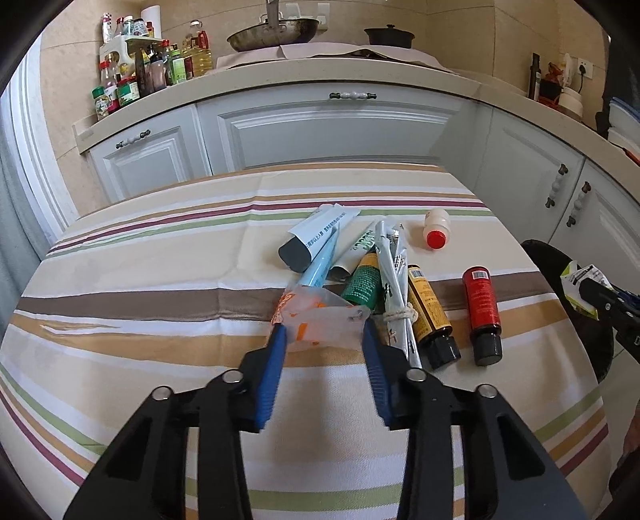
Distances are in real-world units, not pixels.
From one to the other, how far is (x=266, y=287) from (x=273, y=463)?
0.122m

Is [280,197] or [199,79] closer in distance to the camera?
[280,197]

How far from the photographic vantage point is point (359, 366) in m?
0.136

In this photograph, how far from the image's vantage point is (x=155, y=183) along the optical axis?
1.822 feet

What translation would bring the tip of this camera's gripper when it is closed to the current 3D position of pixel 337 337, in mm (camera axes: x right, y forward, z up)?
(7, -10, 0)

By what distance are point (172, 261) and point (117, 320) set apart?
8.0 centimetres

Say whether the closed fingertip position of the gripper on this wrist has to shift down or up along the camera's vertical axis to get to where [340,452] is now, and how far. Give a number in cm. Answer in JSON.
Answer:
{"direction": "down", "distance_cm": 6.0}

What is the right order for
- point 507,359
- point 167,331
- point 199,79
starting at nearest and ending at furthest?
1. point 507,359
2. point 167,331
3. point 199,79

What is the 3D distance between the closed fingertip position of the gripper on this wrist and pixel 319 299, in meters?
0.019

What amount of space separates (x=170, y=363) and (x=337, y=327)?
0.117 metres

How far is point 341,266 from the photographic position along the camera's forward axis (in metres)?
0.179

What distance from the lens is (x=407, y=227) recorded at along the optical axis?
0.231m

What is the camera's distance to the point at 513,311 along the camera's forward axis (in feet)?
0.504

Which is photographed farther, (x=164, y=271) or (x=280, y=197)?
(x=280, y=197)

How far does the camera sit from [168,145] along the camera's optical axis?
0.493 m

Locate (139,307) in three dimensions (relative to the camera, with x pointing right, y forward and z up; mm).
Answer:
(-159, 166, -34)

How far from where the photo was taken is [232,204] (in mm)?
272

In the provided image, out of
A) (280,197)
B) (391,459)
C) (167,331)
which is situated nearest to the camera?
(391,459)

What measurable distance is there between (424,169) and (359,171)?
10.9 cm

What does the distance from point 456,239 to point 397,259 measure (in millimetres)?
109

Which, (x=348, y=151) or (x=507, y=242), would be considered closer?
(x=507, y=242)

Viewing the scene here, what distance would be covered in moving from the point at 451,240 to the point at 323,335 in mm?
168

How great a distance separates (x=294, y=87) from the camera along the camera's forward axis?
467 mm

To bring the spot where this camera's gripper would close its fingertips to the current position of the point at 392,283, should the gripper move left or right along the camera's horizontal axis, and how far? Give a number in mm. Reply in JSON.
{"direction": "right", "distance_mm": 41}

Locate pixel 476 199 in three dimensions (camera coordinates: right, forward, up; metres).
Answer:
(0.206, 0.275, 0.093)

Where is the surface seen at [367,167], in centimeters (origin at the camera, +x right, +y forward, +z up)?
(6.5, 33.7, 15.0)

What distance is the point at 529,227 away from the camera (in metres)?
0.475
